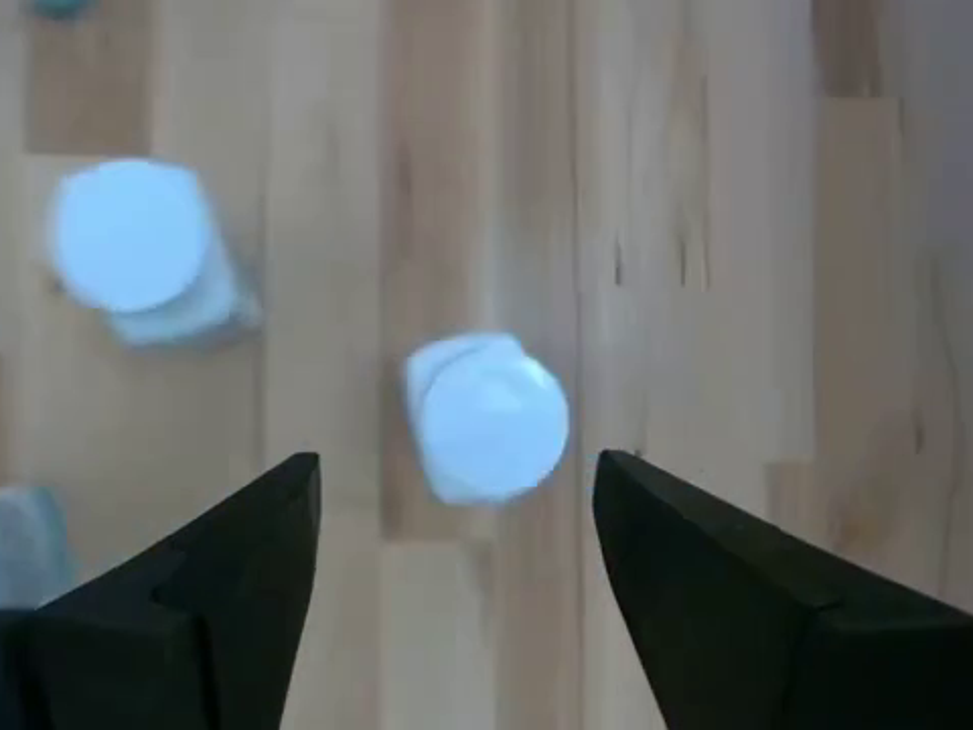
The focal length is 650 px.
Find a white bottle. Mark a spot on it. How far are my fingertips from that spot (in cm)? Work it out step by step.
Where the fingertips would meet: pixel (463, 481), depth ≈ 10.9 cm
White bottle: pixel (483, 394), depth ≈ 17.1 cm
Ahead = object depth - fingertip depth = 17.1 - 10.9 = 6.2 cm
Right of the fingertips ≈ 1.1 cm
Down from the fingertips ≈ -1.2 cm
Straight-line distance = √(ahead² + right² + down²) = √(6.2² + 1.1² + (-1.2)²) = 6.4 cm
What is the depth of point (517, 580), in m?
0.255
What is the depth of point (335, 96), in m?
0.254
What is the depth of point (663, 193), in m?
0.261
